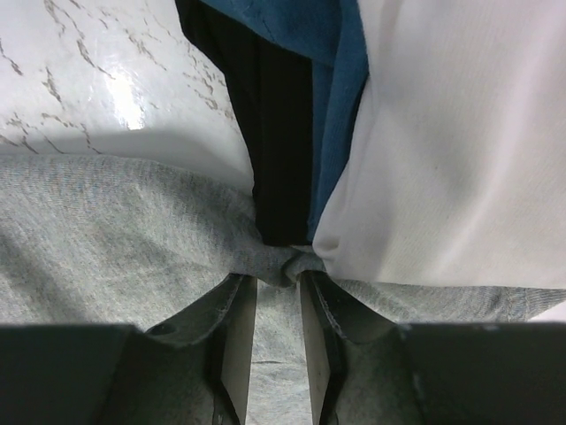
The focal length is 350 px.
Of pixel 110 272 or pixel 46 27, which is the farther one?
pixel 110 272

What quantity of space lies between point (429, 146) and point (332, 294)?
49 millimetres

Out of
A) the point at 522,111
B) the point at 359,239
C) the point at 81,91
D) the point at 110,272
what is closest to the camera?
the point at 522,111

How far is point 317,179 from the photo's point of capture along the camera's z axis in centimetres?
10.3

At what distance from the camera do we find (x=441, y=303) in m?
0.15

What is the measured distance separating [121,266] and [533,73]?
14.2 centimetres

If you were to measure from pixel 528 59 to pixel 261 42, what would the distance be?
6.2 centimetres

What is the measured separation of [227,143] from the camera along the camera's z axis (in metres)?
0.12

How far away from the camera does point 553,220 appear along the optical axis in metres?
0.07

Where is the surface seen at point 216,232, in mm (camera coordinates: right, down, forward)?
(-24, 7, 126)

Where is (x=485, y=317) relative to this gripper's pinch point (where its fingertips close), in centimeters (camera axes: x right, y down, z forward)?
(9.1, 2.5, 0.1)

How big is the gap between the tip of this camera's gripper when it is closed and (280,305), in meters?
0.02

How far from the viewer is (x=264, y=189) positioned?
116mm

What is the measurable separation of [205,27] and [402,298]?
12.9 centimetres

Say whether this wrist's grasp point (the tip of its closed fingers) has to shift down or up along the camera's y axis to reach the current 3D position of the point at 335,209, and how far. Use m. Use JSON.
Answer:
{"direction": "up", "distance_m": 0.022}

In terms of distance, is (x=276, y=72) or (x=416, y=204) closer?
(x=416, y=204)

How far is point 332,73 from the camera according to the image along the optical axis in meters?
0.09

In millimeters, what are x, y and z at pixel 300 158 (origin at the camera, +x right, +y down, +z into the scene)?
(6, -17, 106)

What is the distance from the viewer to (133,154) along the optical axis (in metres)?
0.12

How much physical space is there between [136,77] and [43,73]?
28mm

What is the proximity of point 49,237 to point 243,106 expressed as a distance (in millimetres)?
89

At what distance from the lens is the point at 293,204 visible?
0.12 m

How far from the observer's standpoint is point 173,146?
122mm

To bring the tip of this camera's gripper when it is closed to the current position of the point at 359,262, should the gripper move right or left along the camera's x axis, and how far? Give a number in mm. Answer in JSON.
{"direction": "right", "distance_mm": 22}

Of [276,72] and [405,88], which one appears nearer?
[405,88]

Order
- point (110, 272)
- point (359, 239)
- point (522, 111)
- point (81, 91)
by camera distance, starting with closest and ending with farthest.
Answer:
point (522, 111) < point (359, 239) < point (81, 91) < point (110, 272)

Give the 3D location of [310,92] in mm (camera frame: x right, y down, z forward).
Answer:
(8, -33, 95)
